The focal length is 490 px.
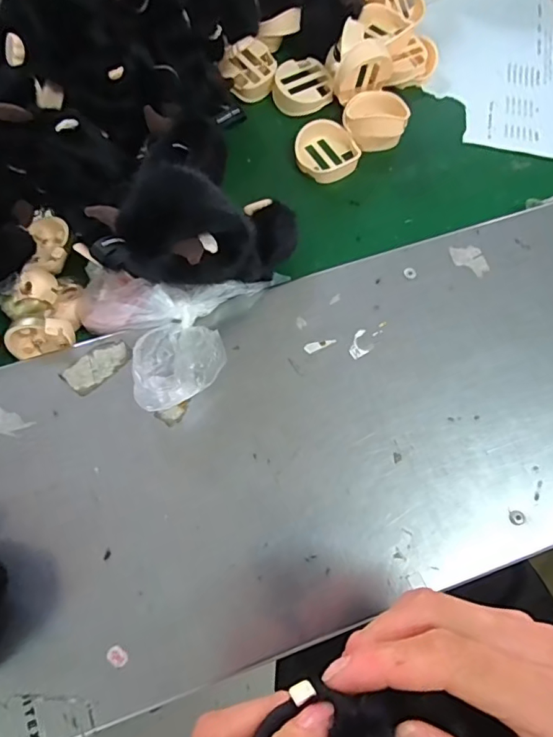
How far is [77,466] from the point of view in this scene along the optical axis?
0.33 meters

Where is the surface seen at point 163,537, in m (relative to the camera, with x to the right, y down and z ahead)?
(-0.073, 0.109, 0.317)

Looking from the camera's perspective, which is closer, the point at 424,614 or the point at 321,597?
the point at 424,614

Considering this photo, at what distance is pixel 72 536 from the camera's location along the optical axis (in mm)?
316

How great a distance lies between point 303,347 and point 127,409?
13.3 cm

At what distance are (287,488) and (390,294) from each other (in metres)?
0.17

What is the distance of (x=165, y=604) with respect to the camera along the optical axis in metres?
0.30

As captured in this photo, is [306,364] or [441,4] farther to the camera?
[441,4]

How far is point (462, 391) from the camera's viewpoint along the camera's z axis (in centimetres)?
35.5

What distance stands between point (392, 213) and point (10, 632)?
42.0 centimetres

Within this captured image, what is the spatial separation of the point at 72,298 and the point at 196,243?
0.455 ft

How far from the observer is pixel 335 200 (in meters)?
0.44

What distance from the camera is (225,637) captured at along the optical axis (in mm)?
296

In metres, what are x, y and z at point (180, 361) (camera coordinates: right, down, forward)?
(-0.064, -0.005, 0.330)

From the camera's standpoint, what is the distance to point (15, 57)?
34.1cm

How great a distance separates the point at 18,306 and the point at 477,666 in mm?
367

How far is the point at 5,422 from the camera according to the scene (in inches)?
13.41

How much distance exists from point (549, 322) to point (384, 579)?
22.6 centimetres

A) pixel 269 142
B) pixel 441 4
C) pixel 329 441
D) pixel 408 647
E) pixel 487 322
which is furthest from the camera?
pixel 441 4

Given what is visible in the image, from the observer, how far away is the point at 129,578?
308mm

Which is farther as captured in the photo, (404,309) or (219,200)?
(404,309)

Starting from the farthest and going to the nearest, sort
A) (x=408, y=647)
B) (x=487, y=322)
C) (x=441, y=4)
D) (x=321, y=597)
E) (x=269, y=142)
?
(x=441, y=4)
(x=269, y=142)
(x=487, y=322)
(x=321, y=597)
(x=408, y=647)

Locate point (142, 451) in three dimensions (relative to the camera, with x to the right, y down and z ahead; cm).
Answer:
(-9.1, 5.6, 33.6)
